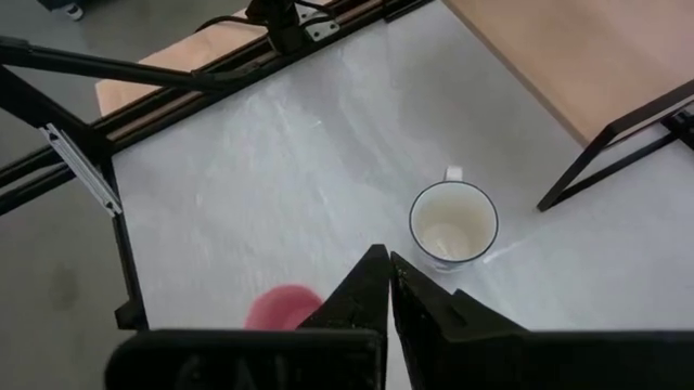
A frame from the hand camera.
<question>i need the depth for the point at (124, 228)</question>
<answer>Looks like 526mm.</answer>
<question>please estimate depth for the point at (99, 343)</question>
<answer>It's 1323mm away.</answer>
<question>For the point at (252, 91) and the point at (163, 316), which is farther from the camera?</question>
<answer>It's the point at (252, 91).</answer>
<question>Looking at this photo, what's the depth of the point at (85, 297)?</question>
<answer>About 1414mm from the camera.</answer>
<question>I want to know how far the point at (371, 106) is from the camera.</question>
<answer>The point at (371, 106) sits about 540mm away.</answer>
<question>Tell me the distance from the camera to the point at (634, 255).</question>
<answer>Approximately 400mm.</answer>
